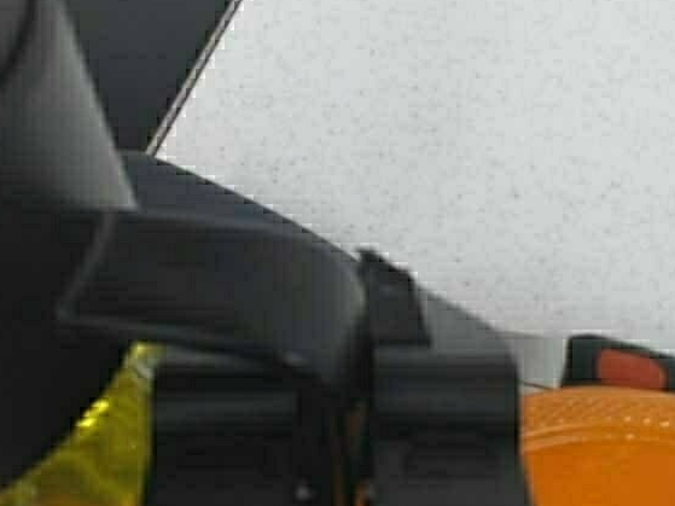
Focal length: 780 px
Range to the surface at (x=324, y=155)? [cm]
~31 cm
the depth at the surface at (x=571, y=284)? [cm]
~27 cm
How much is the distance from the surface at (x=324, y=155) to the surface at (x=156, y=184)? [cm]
~7 cm
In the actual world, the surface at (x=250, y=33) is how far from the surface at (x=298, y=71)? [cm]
~4 cm
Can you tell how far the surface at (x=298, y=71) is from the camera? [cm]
~34 cm
